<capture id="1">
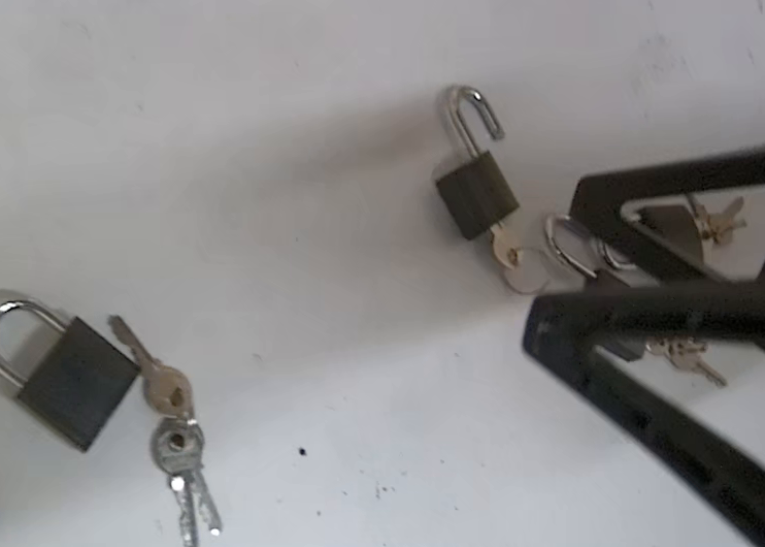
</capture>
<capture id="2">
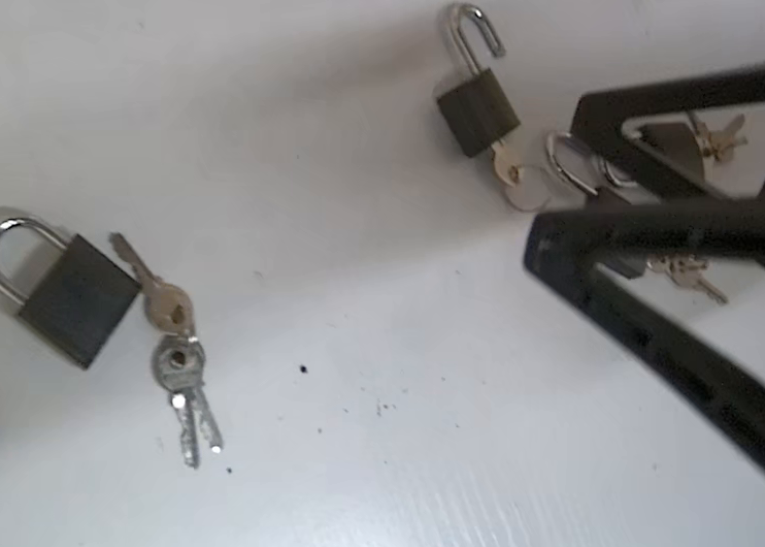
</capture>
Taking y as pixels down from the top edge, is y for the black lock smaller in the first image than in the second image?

no

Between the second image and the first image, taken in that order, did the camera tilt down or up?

up

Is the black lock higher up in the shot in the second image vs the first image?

yes

